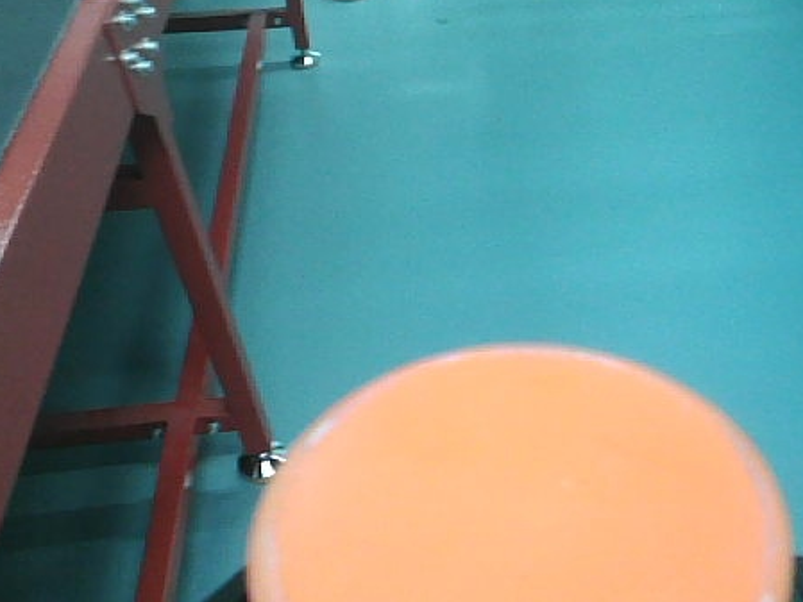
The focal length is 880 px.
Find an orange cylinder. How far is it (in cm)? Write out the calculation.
Pixel: (519, 547)
Endpoints: (247, 588), (791, 588)
Span in the image = 791 − 247 = 544 px
Real span ≈ 5.3 cm
Distance = focal length × real span ÷ span in the image = 880 × 5.3 ÷ 544 = 8.6 cm
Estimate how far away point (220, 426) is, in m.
1.322
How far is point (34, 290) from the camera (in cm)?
62.6
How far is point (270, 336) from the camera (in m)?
1.561
